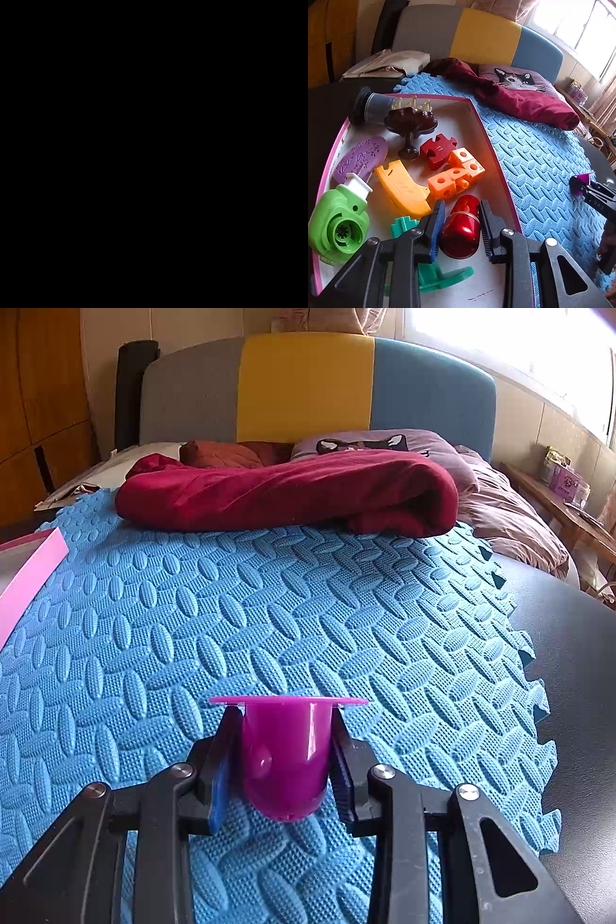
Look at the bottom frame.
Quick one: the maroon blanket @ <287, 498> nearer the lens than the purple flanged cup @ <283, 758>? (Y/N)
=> N
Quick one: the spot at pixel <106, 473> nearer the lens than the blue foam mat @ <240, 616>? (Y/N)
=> N
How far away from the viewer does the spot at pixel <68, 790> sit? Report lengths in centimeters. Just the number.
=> 8.2
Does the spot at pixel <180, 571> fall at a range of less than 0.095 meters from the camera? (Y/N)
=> N
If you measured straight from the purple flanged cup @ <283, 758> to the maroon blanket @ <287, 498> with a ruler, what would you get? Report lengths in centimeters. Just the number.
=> 19.3
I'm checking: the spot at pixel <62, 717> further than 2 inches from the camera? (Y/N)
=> Y
